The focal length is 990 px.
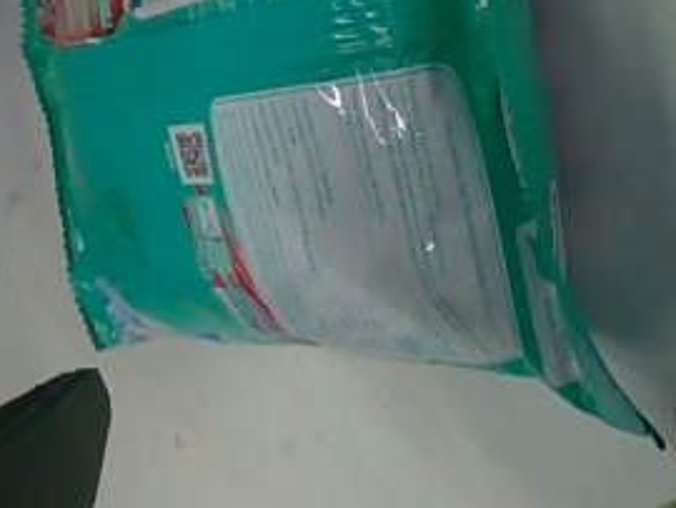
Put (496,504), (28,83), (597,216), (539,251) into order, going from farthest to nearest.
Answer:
(28,83) → (496,504) → (597,216) → (539,251)

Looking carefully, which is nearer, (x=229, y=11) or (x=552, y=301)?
(x=552, y=301)

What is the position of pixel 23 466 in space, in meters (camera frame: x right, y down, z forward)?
(-0.036, 0.025, 0.117)

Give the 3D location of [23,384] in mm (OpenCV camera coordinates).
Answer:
(-107, 45, 344)

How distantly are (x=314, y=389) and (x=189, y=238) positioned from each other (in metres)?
0.055

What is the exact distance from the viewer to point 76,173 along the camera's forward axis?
23.6 centimetres

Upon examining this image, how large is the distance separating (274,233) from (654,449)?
8.1cm

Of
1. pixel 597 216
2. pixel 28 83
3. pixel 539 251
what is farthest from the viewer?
pixel 28 83

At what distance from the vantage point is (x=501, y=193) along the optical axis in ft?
0.504

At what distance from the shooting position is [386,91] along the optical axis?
15.7cm

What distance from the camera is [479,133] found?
152 millimetres

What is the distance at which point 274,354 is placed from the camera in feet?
0.810

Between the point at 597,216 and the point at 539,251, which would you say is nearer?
the point at 539,251

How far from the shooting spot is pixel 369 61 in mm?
158

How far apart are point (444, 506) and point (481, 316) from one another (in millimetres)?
72

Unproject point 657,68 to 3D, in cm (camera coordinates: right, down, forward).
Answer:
(5.3, -3.1, 15.9)

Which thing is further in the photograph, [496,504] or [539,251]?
[496,504]

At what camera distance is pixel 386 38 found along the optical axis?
0.508 ft

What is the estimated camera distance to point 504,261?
0.158 meters

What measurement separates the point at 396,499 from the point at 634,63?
118 millimetres

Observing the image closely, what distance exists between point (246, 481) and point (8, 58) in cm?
14.2

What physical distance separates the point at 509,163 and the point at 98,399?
0.071 metres

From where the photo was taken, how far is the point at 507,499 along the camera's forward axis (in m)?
0.207
